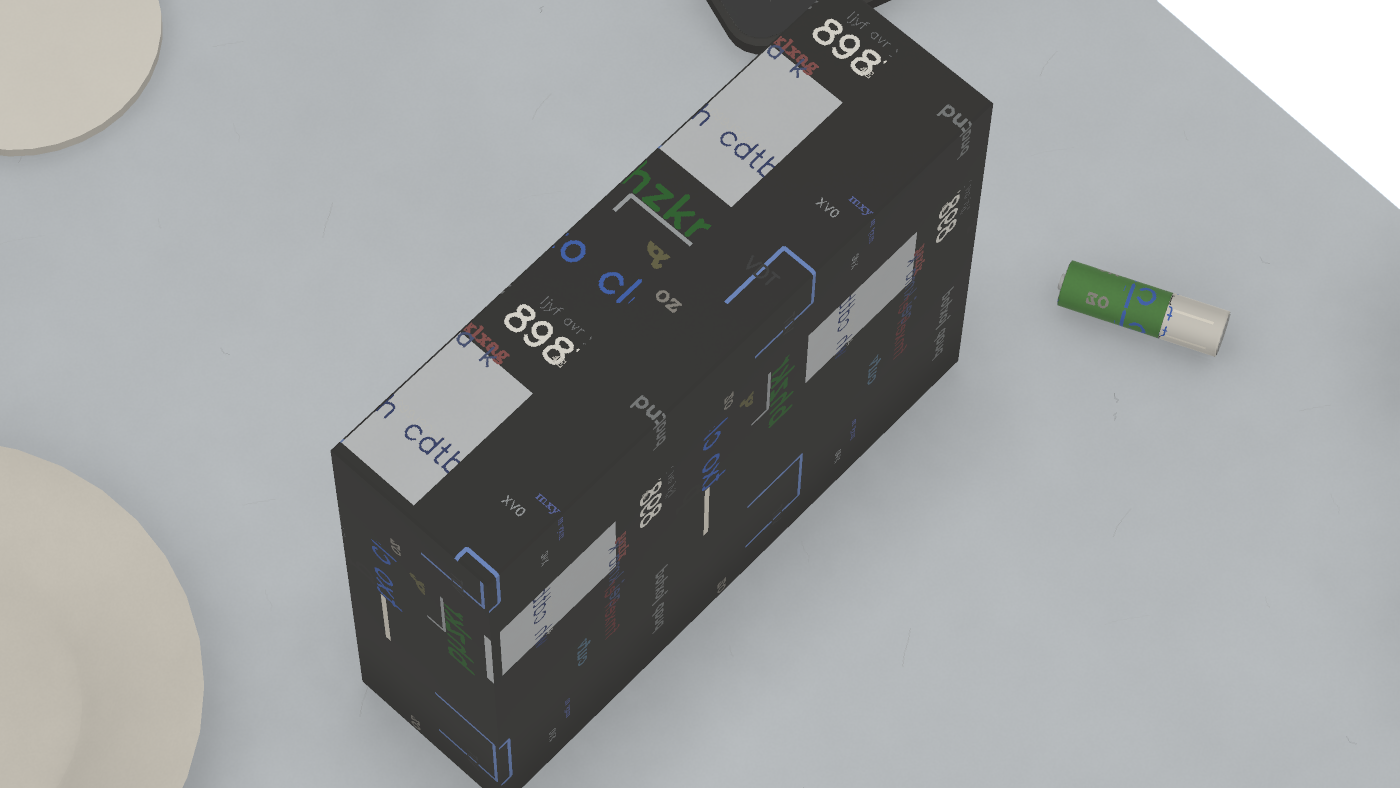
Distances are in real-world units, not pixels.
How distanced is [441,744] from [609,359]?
162 millimetres

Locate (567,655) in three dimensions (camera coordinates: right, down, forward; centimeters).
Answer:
(-3.6, 7.2, 125.5)

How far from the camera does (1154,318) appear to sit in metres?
1.360

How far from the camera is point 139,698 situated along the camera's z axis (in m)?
1.302

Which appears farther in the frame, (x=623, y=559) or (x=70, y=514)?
(x=70, y=514)

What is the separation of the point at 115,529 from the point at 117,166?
0.130 meters

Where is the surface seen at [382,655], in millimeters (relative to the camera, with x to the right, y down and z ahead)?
(-89, 73, 1282)

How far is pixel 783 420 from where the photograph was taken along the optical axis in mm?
1268

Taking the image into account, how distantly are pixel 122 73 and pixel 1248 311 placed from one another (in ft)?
1.150

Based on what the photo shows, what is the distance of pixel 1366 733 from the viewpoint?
131.4cm

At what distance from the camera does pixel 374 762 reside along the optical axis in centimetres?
130.7

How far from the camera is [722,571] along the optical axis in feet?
4.323

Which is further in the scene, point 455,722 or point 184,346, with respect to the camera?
point 184,346

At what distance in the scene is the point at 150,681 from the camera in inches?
51.33

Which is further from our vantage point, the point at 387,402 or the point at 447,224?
the point at 447,224

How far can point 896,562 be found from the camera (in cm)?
133.7

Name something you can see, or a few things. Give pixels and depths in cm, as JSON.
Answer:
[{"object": "box", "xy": [662, 391], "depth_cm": 118.9}]

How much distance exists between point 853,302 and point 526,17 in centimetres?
21.6
